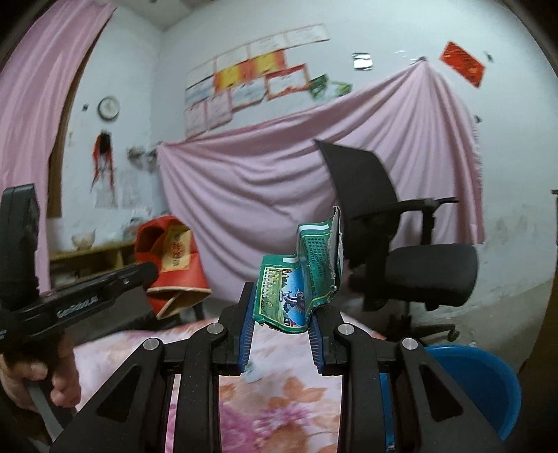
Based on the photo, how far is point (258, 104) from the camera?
45.32 inches

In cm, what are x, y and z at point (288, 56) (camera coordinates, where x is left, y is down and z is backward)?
(-7.9, -114.5, -104.4)

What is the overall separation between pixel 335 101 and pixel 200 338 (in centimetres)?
116.7

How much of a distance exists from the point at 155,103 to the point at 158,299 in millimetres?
2029

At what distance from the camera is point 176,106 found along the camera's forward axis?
1.37 m

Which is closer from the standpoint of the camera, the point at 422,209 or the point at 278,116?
the point at 422,209

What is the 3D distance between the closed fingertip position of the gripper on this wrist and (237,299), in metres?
1.16

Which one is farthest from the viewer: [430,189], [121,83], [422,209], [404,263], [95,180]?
[121,83]

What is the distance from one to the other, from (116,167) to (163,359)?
1.66 meters

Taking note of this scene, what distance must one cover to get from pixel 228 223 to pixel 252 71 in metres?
1.03

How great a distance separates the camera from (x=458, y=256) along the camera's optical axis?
53.0 centimetres

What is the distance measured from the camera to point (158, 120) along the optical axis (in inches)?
56.78

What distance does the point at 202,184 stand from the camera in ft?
4.07

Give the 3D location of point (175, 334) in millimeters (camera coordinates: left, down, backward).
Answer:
(215, 216, -382)

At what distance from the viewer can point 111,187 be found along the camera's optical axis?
3.735ft

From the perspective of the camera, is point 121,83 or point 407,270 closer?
point 407,270

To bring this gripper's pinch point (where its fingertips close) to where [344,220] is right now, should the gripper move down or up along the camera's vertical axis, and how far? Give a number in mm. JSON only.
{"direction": "up", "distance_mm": 75}

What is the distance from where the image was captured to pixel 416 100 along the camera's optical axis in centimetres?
81.8

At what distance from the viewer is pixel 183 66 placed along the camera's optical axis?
1.32 metres

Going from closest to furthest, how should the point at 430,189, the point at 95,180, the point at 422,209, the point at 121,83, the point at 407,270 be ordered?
the point at 422,209 → the point at 407,270 → the point at 430,189 → the point at 95,180 → the point at 121,83

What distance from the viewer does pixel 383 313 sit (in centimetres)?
102.7

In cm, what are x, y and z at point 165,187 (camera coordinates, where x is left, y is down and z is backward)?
(75.2, -30.3, -129.5)

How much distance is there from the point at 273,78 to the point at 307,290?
1.41m

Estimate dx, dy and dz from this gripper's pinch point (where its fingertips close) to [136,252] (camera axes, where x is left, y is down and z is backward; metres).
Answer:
(0.134, -0.017, -0.042)

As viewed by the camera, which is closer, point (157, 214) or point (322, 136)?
point (322, 136)

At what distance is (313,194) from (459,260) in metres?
0.74

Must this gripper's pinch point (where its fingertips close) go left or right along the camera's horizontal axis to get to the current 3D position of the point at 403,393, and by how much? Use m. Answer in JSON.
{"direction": "right", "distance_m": 0.039}
